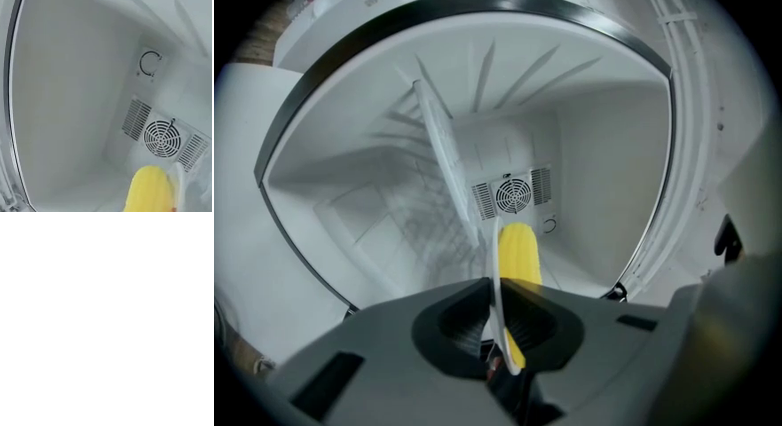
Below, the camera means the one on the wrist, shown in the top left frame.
Please report the distance between the lens and pixel (124, 28). Give it in m. Round it.
0.24
Report the depth value at pixel (73, 72). Give it in m. Round it.
0.23
Less than 0.1 m from the camera: is that where pixel (114, 44) is? (yes/no)
no
What's the z-distance of pixel (143, 146) from the camera, in m? Round it.
0.32
Depth to pixel (138, 106), please. Give it in m. Round it.
0.32
Of pixel (204, 123) and pixel (109, 109), which is a longer way from the camera?
pixel (109, 109)
Distance, pixel (109, 109) to pixel (204, 123), in m? Round it.
0.20
